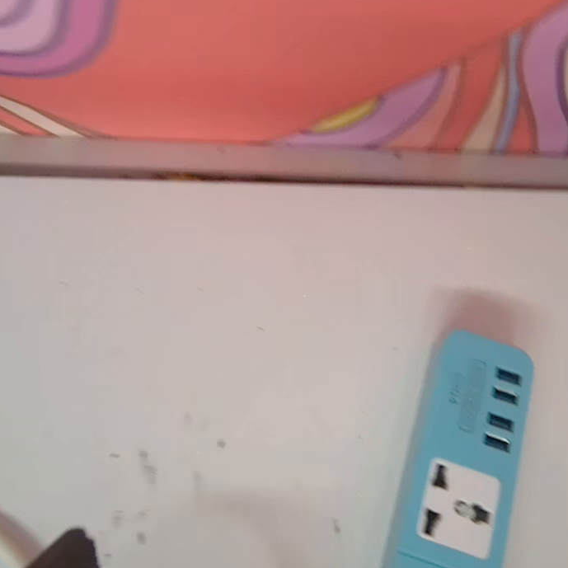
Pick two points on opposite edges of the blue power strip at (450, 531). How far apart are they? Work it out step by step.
Physical span ≈ 5.4 cm
Edges: (394, 521), (506, 541)
Span in pixels = √((506 - 394)² + (541 - 521)²) = 114 px
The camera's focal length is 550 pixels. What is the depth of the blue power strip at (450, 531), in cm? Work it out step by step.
Distance from the camera = focal length · physical span / span in pixels = 550 · 5.4 / 114 = 26.1 cm
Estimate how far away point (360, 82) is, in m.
0.328
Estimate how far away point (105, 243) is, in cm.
32.7
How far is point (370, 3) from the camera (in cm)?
27.7
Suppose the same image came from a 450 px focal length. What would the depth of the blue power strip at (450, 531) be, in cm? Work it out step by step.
Distance from the camera = focal length · physical span / span in pixels = 450 · 5.4 / 114 = 21.3 cm
